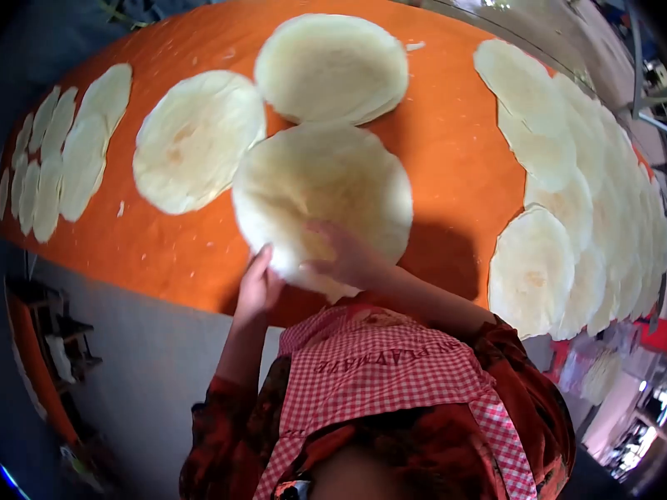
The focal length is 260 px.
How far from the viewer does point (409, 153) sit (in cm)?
54.2

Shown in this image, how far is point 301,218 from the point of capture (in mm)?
483

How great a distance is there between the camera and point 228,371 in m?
0.339

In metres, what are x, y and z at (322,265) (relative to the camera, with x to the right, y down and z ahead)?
(-0.015, 0.021, 0.346)

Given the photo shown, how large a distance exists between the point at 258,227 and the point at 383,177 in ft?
0.962

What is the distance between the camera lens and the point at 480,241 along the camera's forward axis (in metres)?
0.566

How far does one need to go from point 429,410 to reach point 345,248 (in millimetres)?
241

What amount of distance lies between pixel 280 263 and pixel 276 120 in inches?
13.14

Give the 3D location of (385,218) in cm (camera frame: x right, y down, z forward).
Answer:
(11.3, -6.7, 54.1)

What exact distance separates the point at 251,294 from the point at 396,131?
46.7cm

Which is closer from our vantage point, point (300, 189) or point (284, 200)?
point (284, 200)

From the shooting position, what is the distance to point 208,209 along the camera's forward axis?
0.531 m

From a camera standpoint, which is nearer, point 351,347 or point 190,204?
point 351,347

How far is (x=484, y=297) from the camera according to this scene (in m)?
0.574

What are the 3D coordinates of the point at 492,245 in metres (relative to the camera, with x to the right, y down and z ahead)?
(0.408, -0.012, 0.568)

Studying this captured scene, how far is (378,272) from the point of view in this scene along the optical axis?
0.358 metres

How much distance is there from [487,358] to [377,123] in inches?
20.15

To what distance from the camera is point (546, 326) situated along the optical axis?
0.580 metres

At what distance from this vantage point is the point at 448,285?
1.845 ft

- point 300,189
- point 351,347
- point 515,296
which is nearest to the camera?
point 351,347

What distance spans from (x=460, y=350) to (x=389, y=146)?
0.447 meters

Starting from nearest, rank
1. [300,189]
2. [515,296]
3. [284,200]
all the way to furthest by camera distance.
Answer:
1. [284,200]
2. [300,189]
3. [515,296]

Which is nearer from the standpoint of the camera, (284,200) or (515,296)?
(284,200)
